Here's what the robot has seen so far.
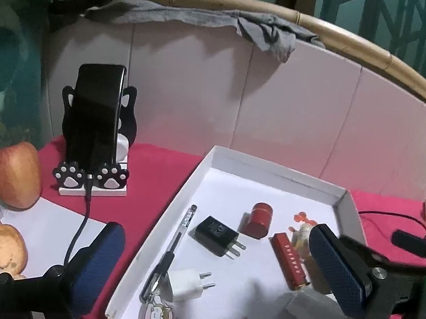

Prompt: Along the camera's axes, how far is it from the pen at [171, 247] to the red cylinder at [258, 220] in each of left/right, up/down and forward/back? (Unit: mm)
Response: Right 99 millimetres, up 24 millimetres, forward 29 millimetres

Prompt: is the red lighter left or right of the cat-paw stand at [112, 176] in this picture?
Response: Right

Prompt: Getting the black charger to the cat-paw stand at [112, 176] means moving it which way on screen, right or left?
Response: Left

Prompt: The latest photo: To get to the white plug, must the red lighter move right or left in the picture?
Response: Left

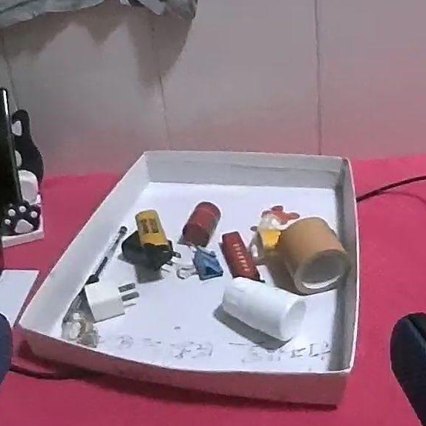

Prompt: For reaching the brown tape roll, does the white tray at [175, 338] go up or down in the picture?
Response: Up

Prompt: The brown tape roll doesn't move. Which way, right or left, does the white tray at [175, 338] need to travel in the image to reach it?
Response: Right

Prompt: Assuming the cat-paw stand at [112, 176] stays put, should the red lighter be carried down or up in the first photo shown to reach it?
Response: Up

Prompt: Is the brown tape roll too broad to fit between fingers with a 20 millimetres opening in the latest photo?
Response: Yes

